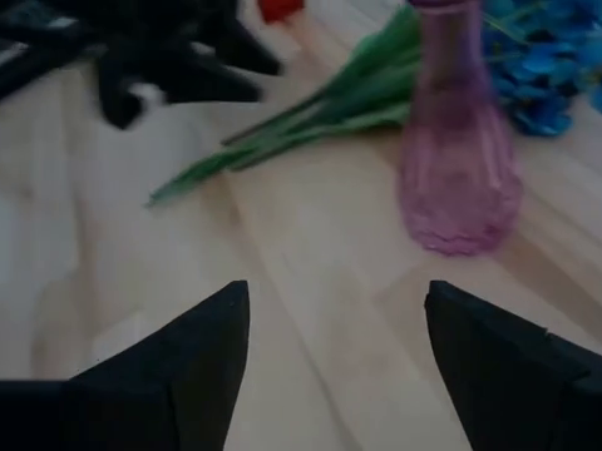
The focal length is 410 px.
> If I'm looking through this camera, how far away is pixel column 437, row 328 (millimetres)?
roughly 98 mm
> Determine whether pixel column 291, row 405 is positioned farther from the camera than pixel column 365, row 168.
no
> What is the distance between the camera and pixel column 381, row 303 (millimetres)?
roughly 234 mm
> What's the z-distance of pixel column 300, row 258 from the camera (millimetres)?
roughly 270 mm
